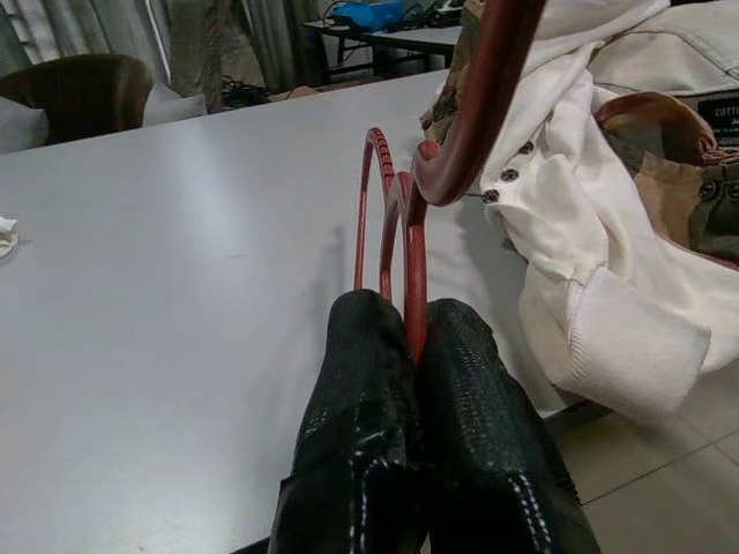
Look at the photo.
what is distance of the red bar at (413, 264) to the camera 8.8 centimeters
So how much further back is the spot at (639, 52) than the spot at (411, 254), then? 25.4 centimeters
How much distance separates the camera from the spot at (544, 412)? 18.8 centimeters
